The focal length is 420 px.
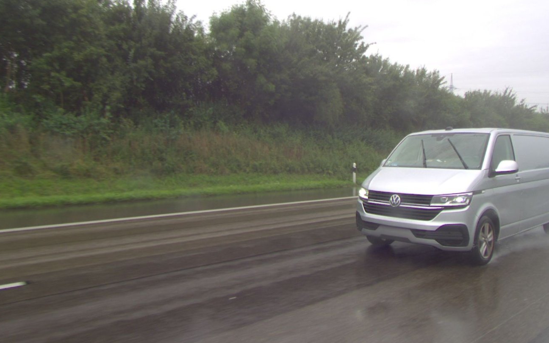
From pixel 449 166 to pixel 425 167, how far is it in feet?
1.30

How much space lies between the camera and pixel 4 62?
18.5 m

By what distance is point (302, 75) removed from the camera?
25.0 meters

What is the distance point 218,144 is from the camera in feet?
68.3

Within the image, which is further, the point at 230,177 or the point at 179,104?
the point at 179,104

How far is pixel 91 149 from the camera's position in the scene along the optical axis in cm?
1693

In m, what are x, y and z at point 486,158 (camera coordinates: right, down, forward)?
(3.20, -0.19, 6.37)

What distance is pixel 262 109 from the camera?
2806cm

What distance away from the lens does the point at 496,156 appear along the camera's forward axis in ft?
20.3

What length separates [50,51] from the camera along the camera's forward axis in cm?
1708

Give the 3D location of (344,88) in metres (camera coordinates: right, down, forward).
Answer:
(5.05, -5.77, 30.14)

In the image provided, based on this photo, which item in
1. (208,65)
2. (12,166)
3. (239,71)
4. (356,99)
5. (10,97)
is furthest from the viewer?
(356,99)

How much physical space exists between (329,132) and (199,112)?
32.6 ft

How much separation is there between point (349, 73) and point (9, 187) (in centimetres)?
2345

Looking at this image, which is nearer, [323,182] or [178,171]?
[178,171]

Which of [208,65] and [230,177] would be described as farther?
[208,65]

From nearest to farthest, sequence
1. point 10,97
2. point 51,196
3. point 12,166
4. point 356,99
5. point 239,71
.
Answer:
point 51,196
point 12,166
point 10,97
point 239,71
point 356,99

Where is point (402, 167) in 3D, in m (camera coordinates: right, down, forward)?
(2.08, -0.07, 6.87)

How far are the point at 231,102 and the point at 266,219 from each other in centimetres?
1745

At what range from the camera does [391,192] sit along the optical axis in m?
6.53

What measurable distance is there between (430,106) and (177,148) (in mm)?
27640

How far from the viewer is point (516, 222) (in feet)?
20.9

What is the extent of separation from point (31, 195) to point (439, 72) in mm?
34371
